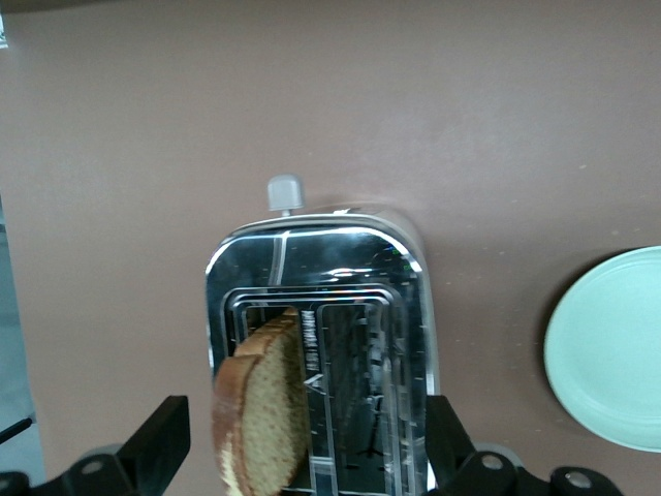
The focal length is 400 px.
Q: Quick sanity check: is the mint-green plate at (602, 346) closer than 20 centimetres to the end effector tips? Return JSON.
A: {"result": false}
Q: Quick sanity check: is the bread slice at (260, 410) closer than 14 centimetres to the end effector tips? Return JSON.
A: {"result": true}
